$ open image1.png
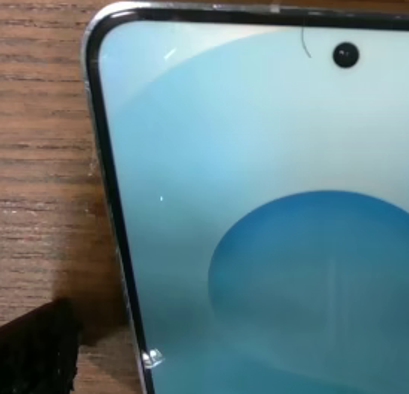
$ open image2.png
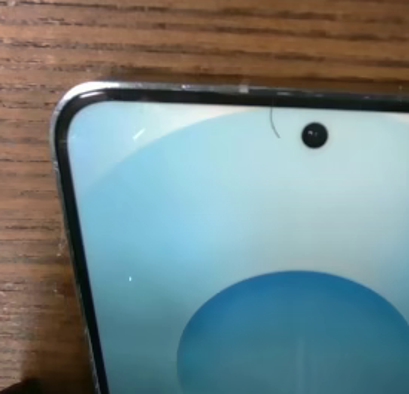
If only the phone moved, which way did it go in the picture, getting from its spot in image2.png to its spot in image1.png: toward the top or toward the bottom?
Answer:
toward the top
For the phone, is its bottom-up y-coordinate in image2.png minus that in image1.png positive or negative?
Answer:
negative
